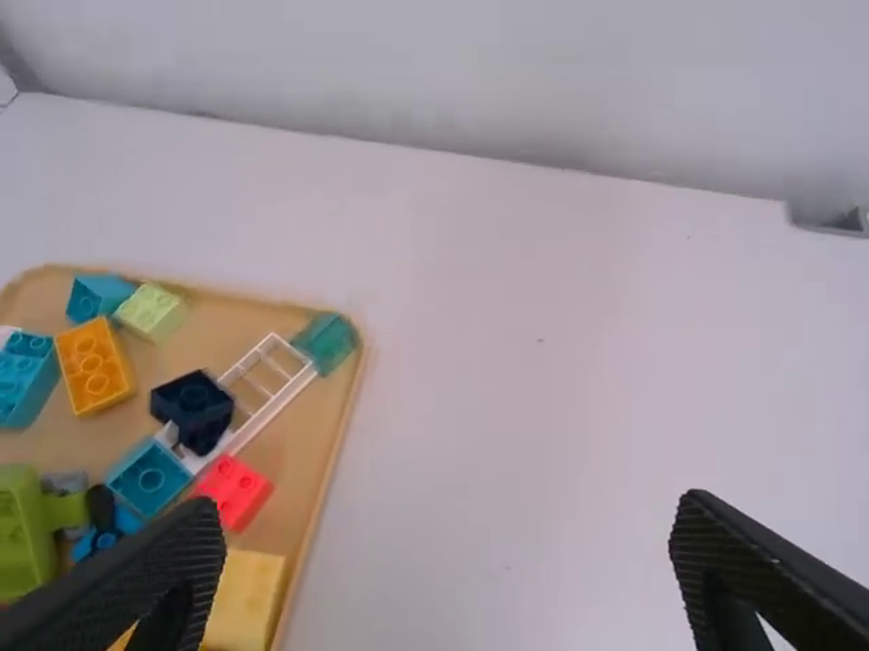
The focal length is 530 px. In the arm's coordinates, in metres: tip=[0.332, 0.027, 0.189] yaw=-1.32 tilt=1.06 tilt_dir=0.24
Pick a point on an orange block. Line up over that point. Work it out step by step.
Orange block: at (94, 368)
Where the gripper would land: (440, 637)
Error right in the image ≈ -0.223 m
Error up in the image ≈ 0.148 m
Image right, in the arm's axes = (cos(yaw), sin(yaw)) = (cos(-1.32), sin(-1.32)) = (0.248, -0.969)
Image up, in the arm's axes = (-sin(yaw), cos(yaw)) = (0.969, 0.248)
Move = error right × image right + error up × image up = -0.223 × (0.248, -0.969) + 0.148 × (0.969, 0.248) = (0.088, 0.253) m
New position = tip + move = (0.332, 0.027) + (0.088, 0.253) = (0.420, 0.280) m
Length of the move = √(0.088² + 0.253²) = 0.268 m
Lined up before moving (within 0.02 m)? 0.268 ≥ 0.02, so no
